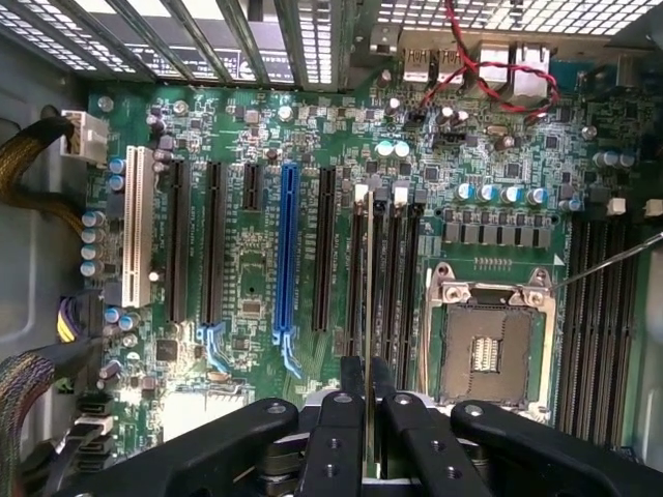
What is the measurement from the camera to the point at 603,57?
0.671 feet

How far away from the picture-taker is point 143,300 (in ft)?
0.720

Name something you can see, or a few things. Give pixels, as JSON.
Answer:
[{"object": "ram", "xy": [370, 280]}]

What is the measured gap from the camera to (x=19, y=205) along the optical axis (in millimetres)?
181

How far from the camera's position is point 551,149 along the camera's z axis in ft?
0.744

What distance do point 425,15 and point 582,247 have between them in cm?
15.0

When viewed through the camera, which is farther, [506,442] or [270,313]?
[270,313]

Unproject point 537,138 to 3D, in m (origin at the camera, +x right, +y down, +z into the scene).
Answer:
(0.115, -0.064, 0.226)

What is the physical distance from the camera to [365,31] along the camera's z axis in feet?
0.638

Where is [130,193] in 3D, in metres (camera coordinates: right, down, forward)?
(-0.104, -0.031, 0.211)

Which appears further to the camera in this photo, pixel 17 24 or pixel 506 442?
pixel 17 24

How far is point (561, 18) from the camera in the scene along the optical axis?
0.575 ft

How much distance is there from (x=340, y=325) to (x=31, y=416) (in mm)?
168

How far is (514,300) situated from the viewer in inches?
9.07

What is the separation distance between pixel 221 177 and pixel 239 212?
0.022 meters

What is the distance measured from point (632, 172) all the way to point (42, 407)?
0.351 metres

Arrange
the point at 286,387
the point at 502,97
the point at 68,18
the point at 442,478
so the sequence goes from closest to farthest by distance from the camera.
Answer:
the point at 442,478, the point at 68,18, the point at 502,97, the point at 286,387

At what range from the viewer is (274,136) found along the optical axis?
0.739 feet
